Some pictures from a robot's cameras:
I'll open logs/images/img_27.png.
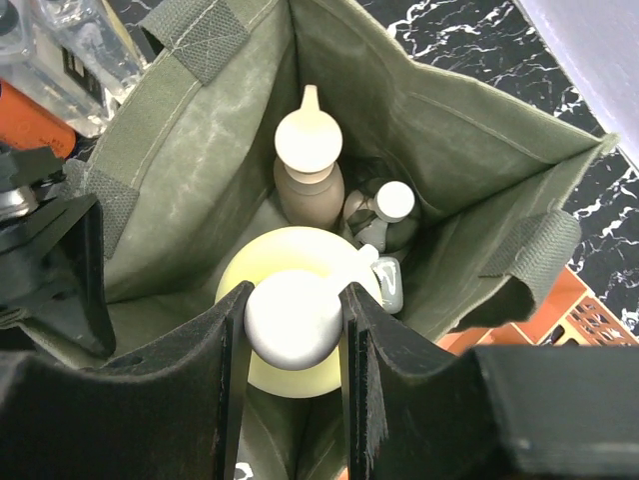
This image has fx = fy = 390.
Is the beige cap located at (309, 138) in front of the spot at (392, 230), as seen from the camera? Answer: yes
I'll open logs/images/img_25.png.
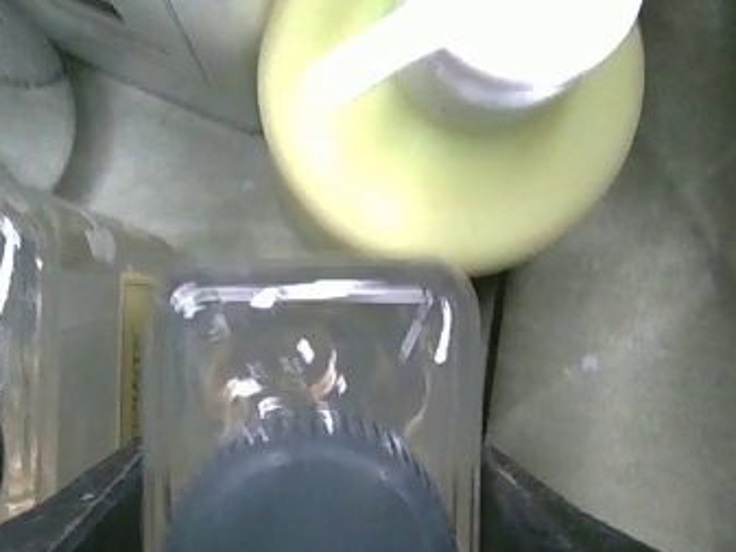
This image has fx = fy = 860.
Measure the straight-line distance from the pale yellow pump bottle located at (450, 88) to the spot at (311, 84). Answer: approximately 0.037 meters
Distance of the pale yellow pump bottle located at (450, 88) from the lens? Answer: approximately 0.129 meters
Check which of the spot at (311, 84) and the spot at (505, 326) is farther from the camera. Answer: the spot at (505, 326)
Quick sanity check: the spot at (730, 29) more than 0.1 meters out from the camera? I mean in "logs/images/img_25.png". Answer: yes
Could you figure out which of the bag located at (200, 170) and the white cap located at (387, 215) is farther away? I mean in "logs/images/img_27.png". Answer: the white cap
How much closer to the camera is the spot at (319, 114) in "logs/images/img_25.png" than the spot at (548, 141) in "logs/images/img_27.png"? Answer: 0.045 meters
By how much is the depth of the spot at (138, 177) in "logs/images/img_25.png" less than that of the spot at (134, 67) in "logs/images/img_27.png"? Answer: 0.149 meters
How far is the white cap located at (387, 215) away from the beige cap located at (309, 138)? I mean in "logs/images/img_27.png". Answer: approximately 0.089 meters
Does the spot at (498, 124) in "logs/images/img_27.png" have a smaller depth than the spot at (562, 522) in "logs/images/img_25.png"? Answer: no
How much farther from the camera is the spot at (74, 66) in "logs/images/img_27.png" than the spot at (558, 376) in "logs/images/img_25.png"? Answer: 0.151 meters
